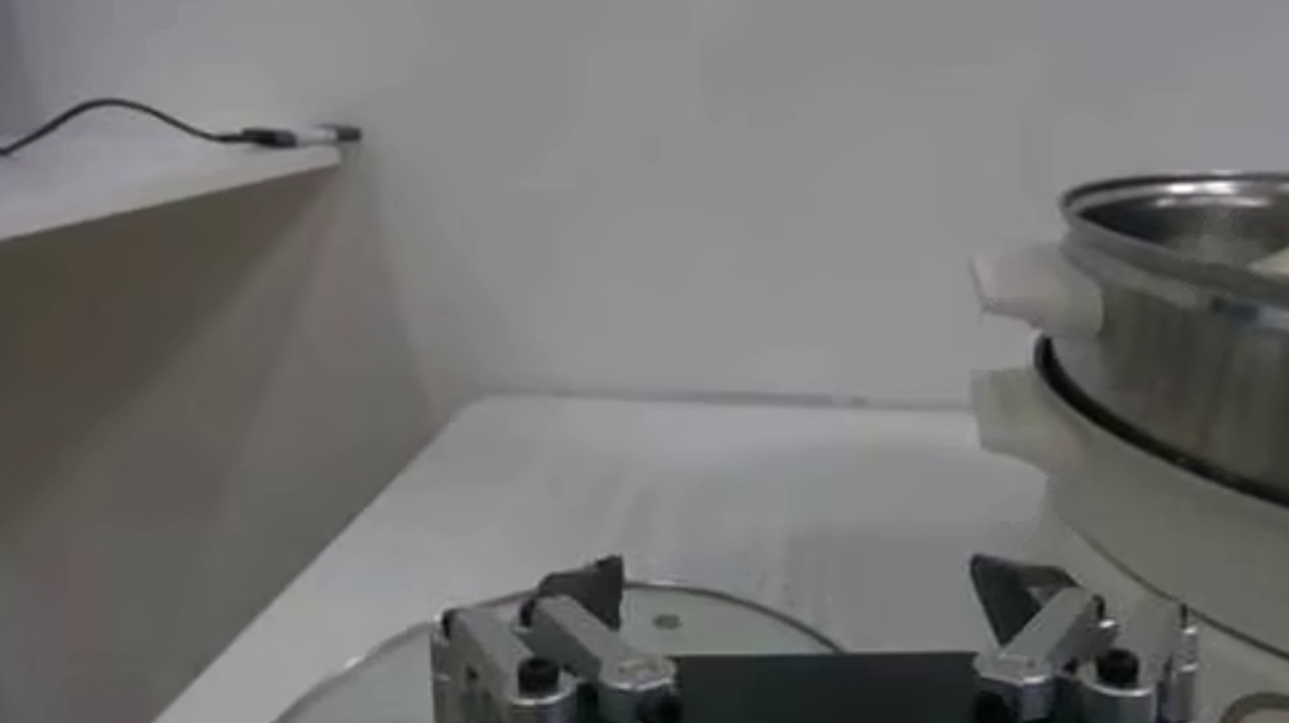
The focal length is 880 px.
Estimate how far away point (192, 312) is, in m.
0.752
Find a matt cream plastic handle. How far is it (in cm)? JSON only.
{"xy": [1032, 288], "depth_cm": 34.4}
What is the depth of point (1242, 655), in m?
0.297
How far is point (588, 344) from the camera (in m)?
0.734
